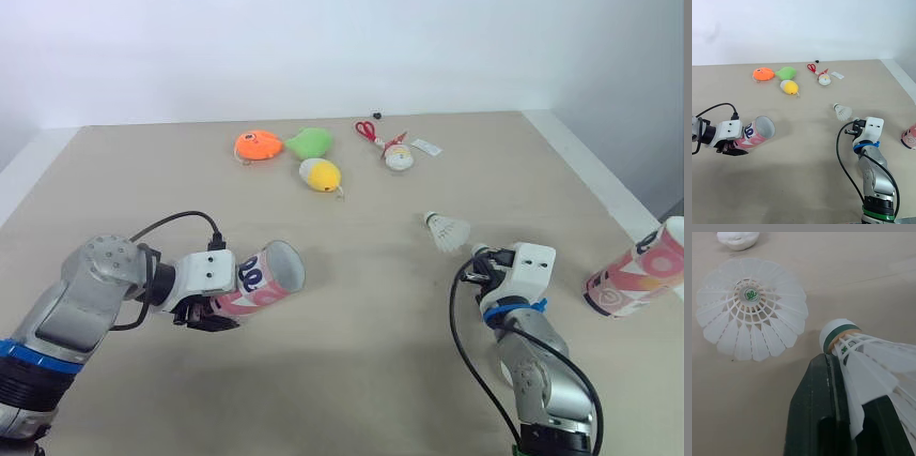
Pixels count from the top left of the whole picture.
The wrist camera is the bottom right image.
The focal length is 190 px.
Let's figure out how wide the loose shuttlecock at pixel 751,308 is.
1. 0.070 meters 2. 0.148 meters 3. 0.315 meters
1. 0.070 meters
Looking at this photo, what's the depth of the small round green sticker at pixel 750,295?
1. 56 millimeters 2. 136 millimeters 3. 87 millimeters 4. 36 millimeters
2. 136 millimeters
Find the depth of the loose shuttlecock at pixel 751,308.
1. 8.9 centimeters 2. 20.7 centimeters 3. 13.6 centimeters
3. 13.6 centimeters
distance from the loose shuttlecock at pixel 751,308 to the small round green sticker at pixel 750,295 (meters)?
0.010 meters
